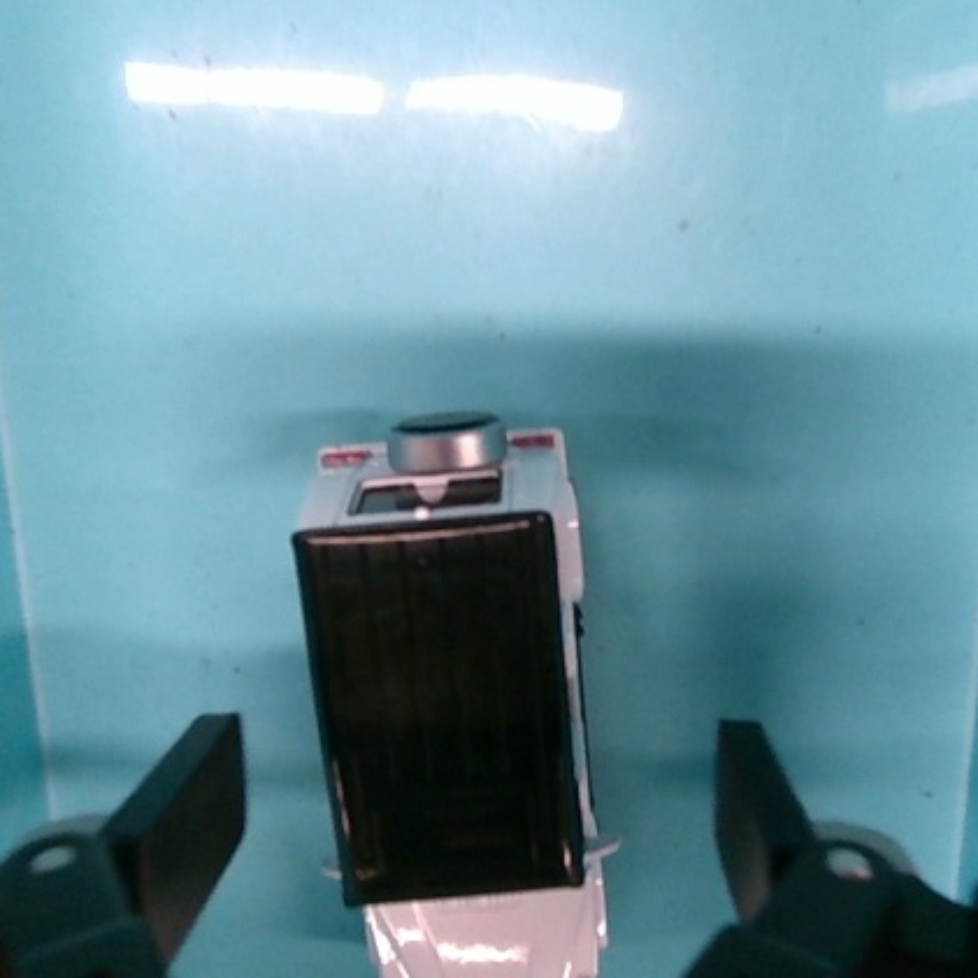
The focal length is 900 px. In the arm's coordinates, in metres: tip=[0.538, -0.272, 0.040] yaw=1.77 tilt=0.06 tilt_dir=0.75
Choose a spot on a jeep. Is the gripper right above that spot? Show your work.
Jeep: at (456, 700)
Where the gripper would land: (487, 751)
Error right in the picture ≈ -0.004 m
Error up in the picture ≈ 0.016 m
Picture right, in the arm's axes = (cos(yaw), sin(yaw)) = (cos(1.77), sin(1.77)) = (-0.198, 0.980)
Picture up, in the arm's axes = (-sin(yaw), cos(yaw)) = (-0.980, -0.198)
Move = error right × picture right + error up × picture up = -0.004 × (-0.198, 0.980) + 0.016 × (-0.980, -0.198) = (-0.015, -0.007) m
Target = tip + move = (0.538, -0.272) + (-0.015, -0.007) = (0.523, -0.279) m
Distance to move = √((-0.015)² + (-0.007)²) = 0.017 m
Lined up (within 0.02 m)? 0.017 < 0.02, so yes
